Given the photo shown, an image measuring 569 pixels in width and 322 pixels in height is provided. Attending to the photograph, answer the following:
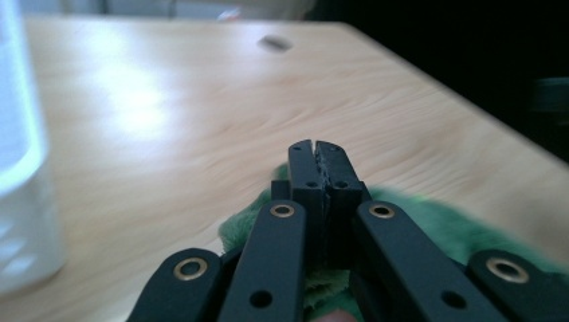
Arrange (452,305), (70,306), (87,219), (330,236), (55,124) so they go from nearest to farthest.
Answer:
(452,305)
(330,236)
(70,306)
(87,219)
(55,124)

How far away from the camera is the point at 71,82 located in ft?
0.824

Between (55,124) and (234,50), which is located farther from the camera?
(234,50)

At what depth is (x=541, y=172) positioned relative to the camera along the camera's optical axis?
373 mm

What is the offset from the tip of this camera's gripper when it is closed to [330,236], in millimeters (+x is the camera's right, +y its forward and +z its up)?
(3, -29, -20)

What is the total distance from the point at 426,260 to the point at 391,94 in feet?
1.310

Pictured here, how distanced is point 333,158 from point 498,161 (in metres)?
0.365

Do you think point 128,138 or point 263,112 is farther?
point 263,112

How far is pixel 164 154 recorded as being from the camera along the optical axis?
0.222 meters

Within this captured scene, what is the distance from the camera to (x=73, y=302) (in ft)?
0.458

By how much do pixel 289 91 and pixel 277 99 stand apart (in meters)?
0.027

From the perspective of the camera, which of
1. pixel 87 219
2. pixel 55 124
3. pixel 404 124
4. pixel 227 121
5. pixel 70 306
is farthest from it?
pixel 404 124

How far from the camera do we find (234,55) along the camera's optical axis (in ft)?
1.218

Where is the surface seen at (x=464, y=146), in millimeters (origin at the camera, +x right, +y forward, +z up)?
(227, 365, 18)

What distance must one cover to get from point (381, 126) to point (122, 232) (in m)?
0.284

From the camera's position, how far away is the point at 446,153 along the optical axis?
0.340m

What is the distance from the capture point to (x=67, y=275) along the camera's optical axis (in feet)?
0.481

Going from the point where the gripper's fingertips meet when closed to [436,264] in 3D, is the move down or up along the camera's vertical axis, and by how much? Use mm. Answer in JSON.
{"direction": "down", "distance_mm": 18}

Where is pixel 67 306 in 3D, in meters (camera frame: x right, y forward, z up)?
(-0.103, 0.138, -0.069)

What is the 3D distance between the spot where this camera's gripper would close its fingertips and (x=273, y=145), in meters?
0.156

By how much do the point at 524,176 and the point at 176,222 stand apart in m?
0.399

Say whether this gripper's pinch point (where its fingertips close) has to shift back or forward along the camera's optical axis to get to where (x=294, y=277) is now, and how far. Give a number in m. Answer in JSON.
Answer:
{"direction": "back", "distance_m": 0.059}

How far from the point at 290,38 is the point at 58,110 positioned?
1.133 ft

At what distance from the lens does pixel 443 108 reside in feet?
1.430

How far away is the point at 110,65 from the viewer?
0.286 meters

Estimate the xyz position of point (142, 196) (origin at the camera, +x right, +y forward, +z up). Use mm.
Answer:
(-93, 191, -23)

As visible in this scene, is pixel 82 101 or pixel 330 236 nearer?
pixel 330 236
